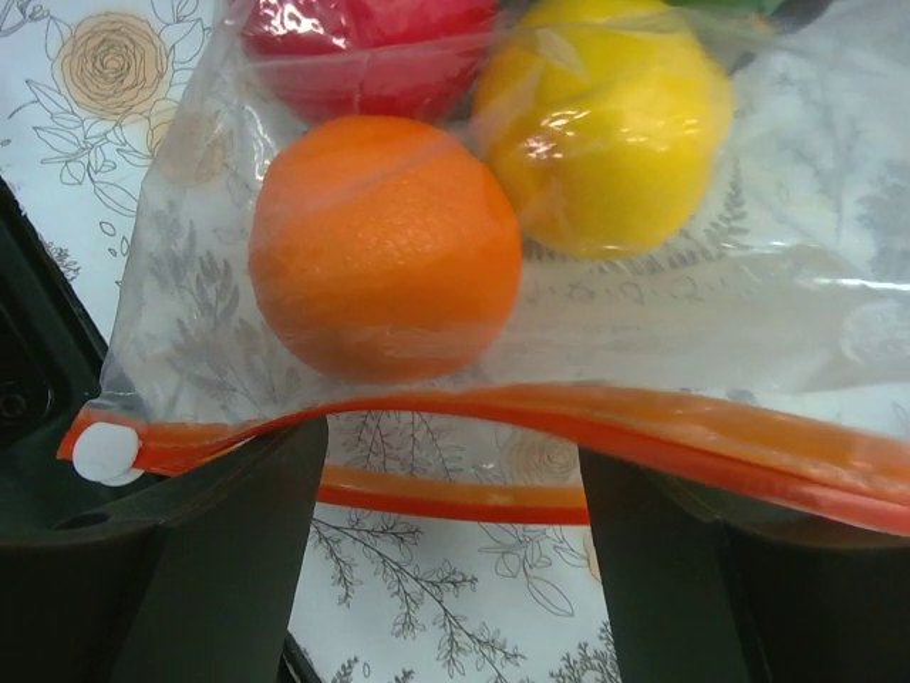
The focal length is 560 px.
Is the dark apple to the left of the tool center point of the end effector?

Yes.

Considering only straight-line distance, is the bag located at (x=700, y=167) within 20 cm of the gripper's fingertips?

Yes.

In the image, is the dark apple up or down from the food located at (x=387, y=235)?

Up.

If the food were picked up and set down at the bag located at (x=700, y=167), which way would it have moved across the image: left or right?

Right.

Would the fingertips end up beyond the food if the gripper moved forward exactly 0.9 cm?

No.

